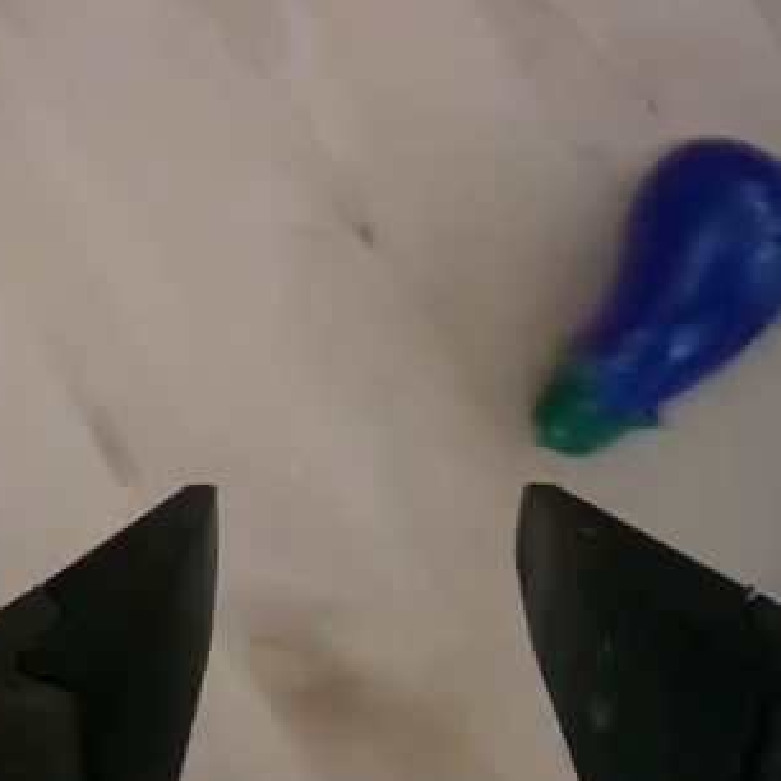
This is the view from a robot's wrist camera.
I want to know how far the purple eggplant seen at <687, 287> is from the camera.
Depth: 15.5 cm.
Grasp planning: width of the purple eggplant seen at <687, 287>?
2.8 cm, roughly.
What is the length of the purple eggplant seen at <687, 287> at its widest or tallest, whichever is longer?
It's 5.8 cm long.
